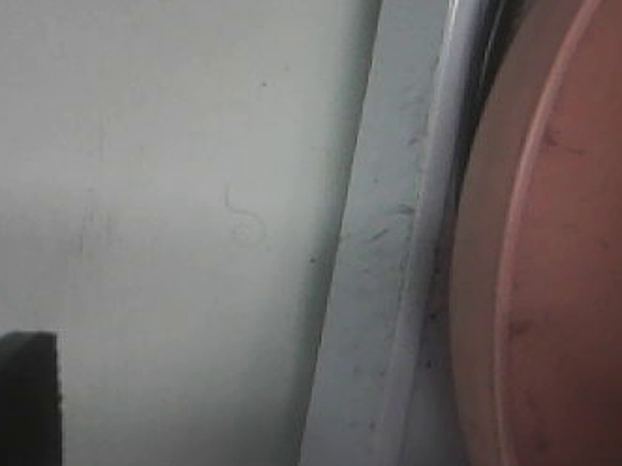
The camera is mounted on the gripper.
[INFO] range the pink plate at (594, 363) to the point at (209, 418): 3.6 in
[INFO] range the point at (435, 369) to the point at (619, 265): 2.2 in
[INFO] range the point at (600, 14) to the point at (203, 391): 5.0 in
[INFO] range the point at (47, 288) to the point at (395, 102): 3.3 in
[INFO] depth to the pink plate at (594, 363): 8.8 in
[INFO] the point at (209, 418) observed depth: 9.0 in
